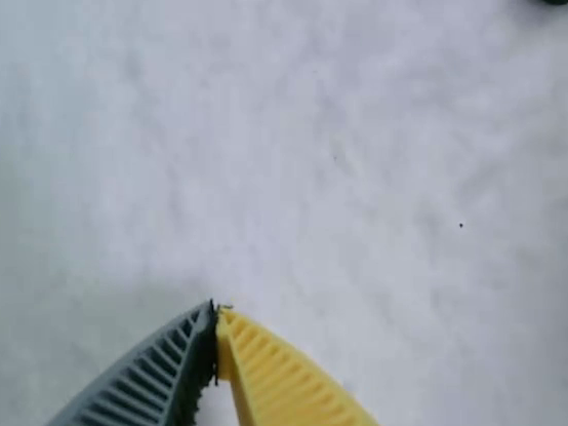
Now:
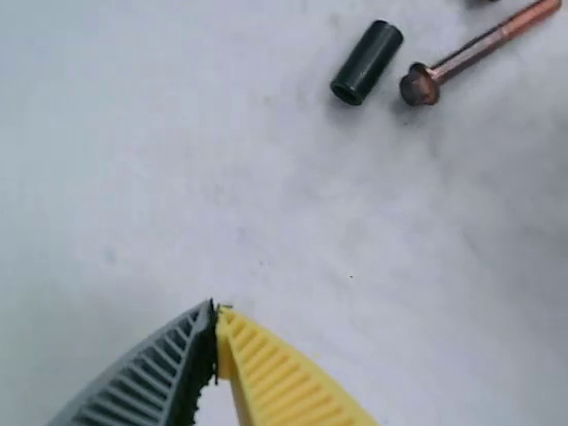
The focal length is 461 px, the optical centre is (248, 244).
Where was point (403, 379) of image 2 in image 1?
[474, 397]
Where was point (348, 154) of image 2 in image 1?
[521, 70]
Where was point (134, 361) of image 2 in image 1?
on the gripper
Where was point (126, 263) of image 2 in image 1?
[151, 88]
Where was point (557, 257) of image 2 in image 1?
out of view
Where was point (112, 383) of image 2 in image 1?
on the gripper
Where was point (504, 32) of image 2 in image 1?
out of view
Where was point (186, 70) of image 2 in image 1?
out of view
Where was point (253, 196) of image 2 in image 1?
[366, 72]
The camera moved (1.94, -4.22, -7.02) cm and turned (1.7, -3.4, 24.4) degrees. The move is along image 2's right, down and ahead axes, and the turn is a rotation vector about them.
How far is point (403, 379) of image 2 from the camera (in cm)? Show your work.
In image 1: (474, 397)
Lens distortion: small
Without the rotation = (474, 397) rotated by (-1.7, 3.4, -24.4) degrees = (559, 300)
Shift in x = 559 - 403 = 156 px
Pixels from centre = 559 - 248 = 311 px
Depth = (focal length * move right - pixels from centre * move ahead) / shift = (461 * 1.94 - 311 * (-7.02)) / 156 = (894.34 - (-2183.22)) / 156 = 3077.56 / 156 = 19.7 cm
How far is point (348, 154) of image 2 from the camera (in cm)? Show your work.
In image 1: (521, 70)
Lens distortion: small
Without the rotation = (521, 70) rotated by (-1.7, 3.4, -24.4) degrees = (457, -24)
Shift in y = -24 - 154 = -178 px
Pixels from centre = -24 - 244 = -268 px
Depth = (focal length * move down - pixels from centre * move ahead) / shift = (461 * (-4.22) - (-268) * (-7.02)) / (-178) = (-1945.42 - 1881.36) / (-178) = -3826.78 / (-178) = 21.5 cm
